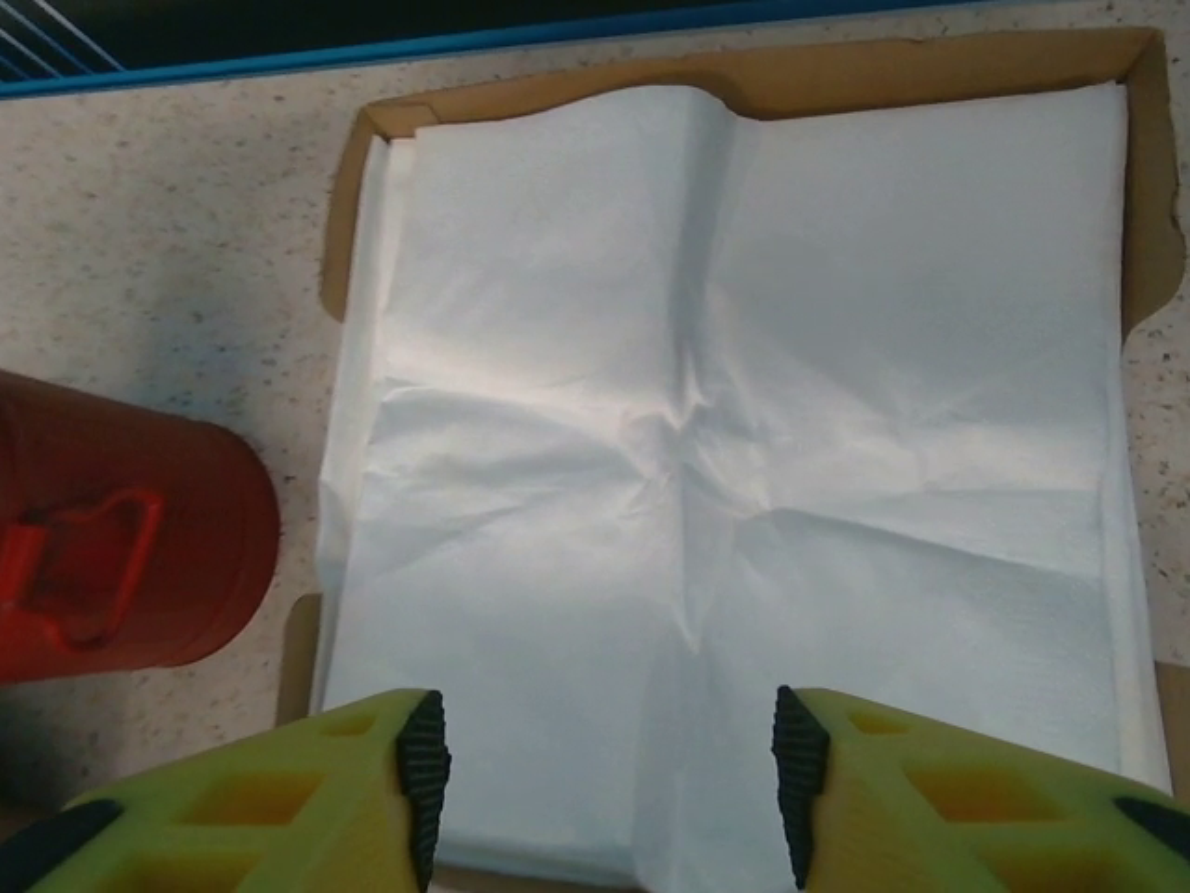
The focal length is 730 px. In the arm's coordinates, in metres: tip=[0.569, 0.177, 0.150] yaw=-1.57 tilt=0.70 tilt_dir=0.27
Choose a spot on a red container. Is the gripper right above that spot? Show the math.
Red container: pixel (138, 512)
Going straight down, the gripper lands at: (685, 671)
Offset right in the picture ≈ -0.144 m
Offset up in the picture ≈ 0.041 m
Picture right, in the arm's axes = (cos(yaw), sin(yaw)) = (cos(-1.57), sin(-1.57)) = (0.001, -1.000)
Picture up, in the arm's axes = (-sin(yaw), cos(yaw)) = (1.000, 0.001)
Move = offset right × picture right + offset up × picture up = -0.144 × (0.001, -1.000) + 0.041 × (1.000, 0.001) = (0.041, 0.144) m
New position = tip + move = (0.569, 0.177) + (0.041, 0.144) = (0.610, 0.321) m
Length of the move = √(0.041² + 0.144²) = 0.150 m
Lined up (within 0.02 m)? 0.150 ≥ 0.02, so no
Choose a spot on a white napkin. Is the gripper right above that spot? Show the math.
White napkin: pixel (740, 408)
Going straight down, the gripper lands at: (685, 671)
Offset right in the picture ≈ 0.016 m
Offset up in the picture ≈ 0.065 m
Picture right, in the arm's axes = (cos(yaw), sin(yaw)) = (cos(-1.57), sin(-1.57)) = (0.001, -1.000)
Picture up, in the arm's axes = (-sin(yaw), cos(yaw)) = (1.000, 0.001)
Move = offset right × picture right + offset up × picture up = 0.016 × (0.001, -1.000) + 0.065 × (1.000, 0.001) = (0.065, -0.016) m
New position = tip + move = (0.569, 0.177) + (0.065, -0.016) = (0.634, 0.161) m
Length of the move = √(0.065² + (-0.016)²) = 0.067 m
Lined up (within 0.02 m)? 0.067 ≥ 0.02, so no
